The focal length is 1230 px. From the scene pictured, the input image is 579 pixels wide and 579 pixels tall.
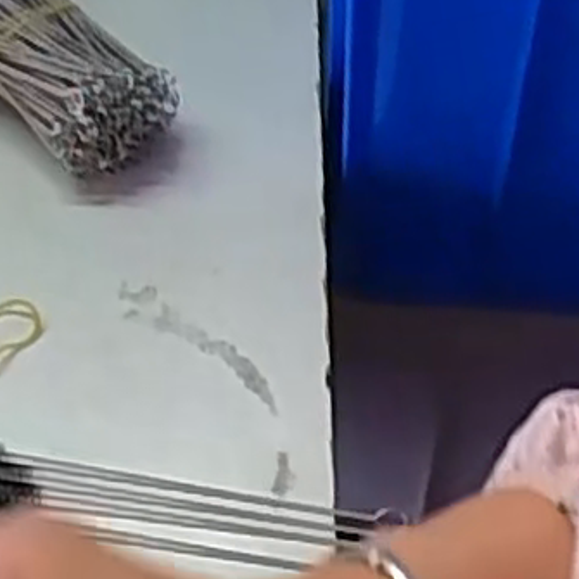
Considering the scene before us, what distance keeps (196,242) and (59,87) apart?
0.09 meters

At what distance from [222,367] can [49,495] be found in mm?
83

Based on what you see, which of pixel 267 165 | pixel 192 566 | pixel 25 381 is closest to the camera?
pixel 192 566

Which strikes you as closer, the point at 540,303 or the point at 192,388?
the point at 192,388

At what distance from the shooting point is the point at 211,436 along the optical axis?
1.454 ft

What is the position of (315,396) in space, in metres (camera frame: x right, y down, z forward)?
(0.009, 0.040, 0.453)

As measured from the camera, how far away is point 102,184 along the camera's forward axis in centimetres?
52.3

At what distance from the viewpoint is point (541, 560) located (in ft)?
0.99

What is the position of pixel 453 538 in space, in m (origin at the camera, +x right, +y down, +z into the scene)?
(0.040, 0.061, 0.302)

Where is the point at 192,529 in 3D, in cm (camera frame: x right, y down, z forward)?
(-3.3, 8.3, 41.8)

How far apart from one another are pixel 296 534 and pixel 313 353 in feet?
0.25

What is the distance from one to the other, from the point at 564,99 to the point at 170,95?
0.16 m

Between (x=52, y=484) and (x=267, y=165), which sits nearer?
(x=52, y=484)

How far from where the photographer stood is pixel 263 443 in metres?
0.44

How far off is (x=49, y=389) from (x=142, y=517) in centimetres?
6.7

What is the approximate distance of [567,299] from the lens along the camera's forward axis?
0.56 metres

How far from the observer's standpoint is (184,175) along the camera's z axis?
53.1 centimetres

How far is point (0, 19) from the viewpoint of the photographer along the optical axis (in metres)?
0.53

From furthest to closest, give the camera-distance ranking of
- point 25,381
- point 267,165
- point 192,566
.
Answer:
point 267,165 > point 25,381 > point 192,566

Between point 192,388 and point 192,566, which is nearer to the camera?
point 192,566

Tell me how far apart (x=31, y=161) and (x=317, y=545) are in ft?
0.73

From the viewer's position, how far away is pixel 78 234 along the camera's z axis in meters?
0.51

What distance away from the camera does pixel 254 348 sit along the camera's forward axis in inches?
18.45
